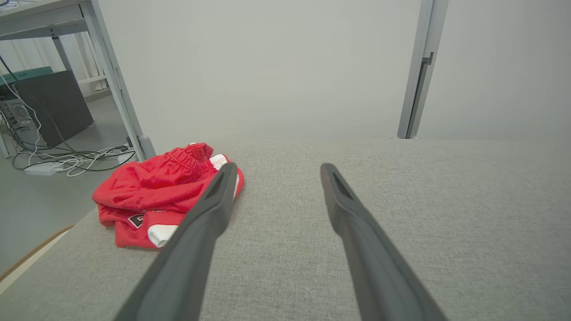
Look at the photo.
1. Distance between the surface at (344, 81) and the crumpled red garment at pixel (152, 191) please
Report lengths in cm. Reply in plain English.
Around 59.5 cm, point to point.
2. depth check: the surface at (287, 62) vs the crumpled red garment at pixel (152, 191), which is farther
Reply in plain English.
The surface at (287, 62), it's more distant.
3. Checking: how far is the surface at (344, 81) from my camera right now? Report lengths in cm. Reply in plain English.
Close to 66.7 cm.
